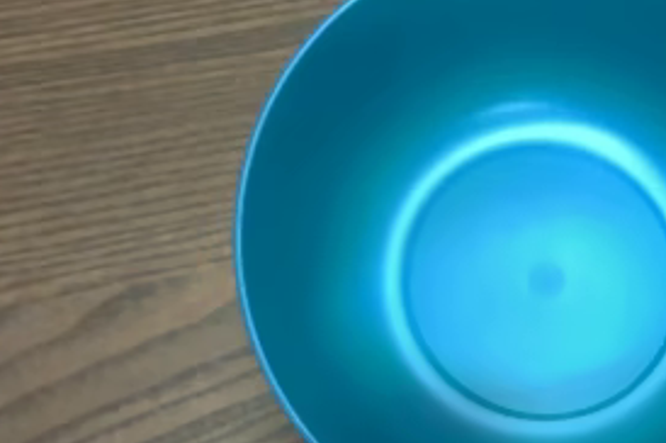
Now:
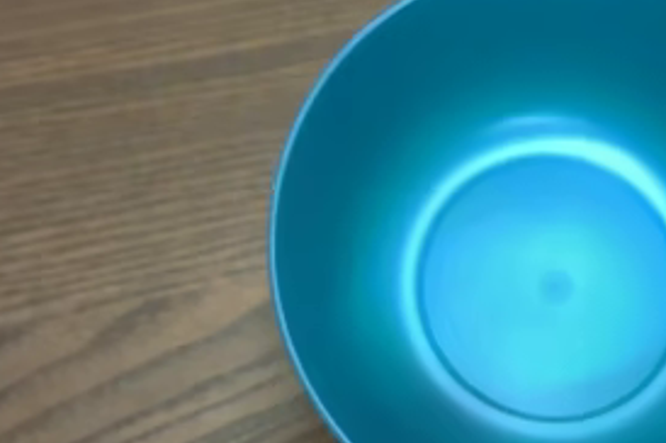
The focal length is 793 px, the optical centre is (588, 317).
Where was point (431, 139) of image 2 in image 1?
[419, 124]
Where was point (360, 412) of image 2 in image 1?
[331, 406]
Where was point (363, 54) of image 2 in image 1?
[341, 33]
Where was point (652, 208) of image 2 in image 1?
[650, 199]
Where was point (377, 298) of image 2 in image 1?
[359, 287]
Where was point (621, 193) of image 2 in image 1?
[618, 184]
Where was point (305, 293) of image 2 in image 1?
[275, 281]
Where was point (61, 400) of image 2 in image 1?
[44, 384]
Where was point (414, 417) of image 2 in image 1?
[392, 412]
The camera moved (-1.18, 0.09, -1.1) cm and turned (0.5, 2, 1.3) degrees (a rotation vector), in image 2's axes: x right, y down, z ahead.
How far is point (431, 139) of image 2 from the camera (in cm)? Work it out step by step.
Match in image 1: (419, 124)
Lens distortion: small
With the camera's turn undone = (419, 124) rotated by (-0.5, -2, -1.3) degrees = (386, 134)
Disparity in x = 386 - 431 = -45 px
Pixels from centre = 386 - 588 = -202 px
Depth = (focal length · move right - pixels from centre · move ahead) / disparity = (793 · (-1.18) - (-202) · (-1.1)) / (-45) = (-935.74 - 222.2) / (-45) = -1157.94 / (-45) = 25.7 cm
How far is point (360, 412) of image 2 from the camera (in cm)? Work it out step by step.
Match in image 1: (331, 406)
Lens distortion: small
With the camera's turn undone = (331, 406) rotated by (-0.5, -2, -1.3) degrees = (302, 420)
Disparity in x = 302 - 360 = -58 px
Pixels from centre = 302 - 588 = -286 px
Depth = (focal length · move right - pixels from centre · move ahead) / disparity = (793 · (-1.18) - (-286) · (-1.1)) / (-58) = (-935.74 - 314.6) / (-58) = -1250.34 / (-58) = 21.6 cm
